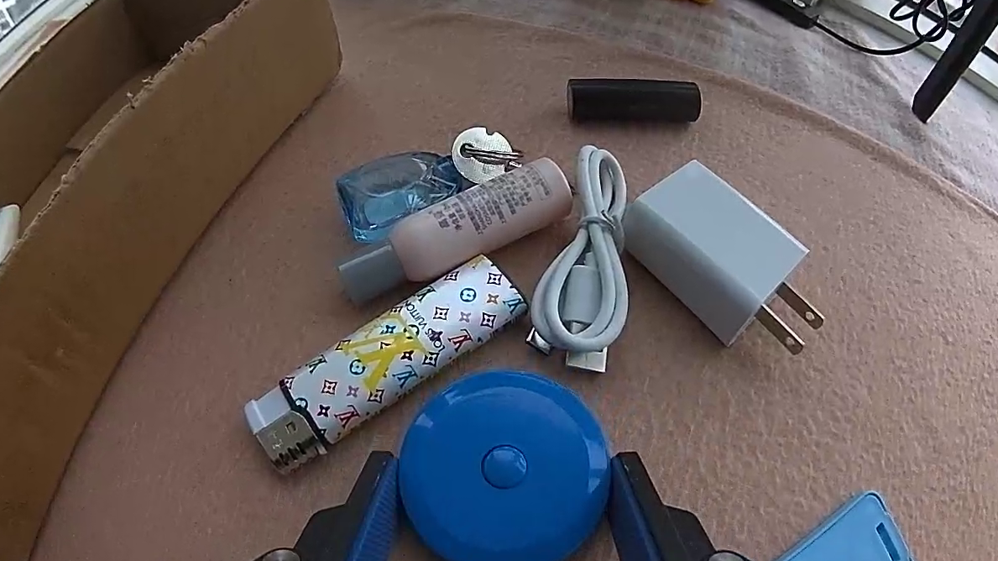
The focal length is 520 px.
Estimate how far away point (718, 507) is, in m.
0.120
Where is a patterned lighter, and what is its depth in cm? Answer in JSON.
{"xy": [357, 378], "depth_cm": 12.9}
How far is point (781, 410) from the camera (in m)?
0.132
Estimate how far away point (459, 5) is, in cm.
24.5
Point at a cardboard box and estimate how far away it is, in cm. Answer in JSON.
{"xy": [123, 135], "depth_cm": 10.9}
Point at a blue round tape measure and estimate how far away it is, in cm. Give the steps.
Pixel: (501, 469)
Edges: (399, 473), (608, 473)
Apparent span = 608 − 399 = 209 px
Actual span ≈ 4.7 cm
Depth = focal length × actual span / apparent span = 520 × 4.7 / 209 = 11.7 cm
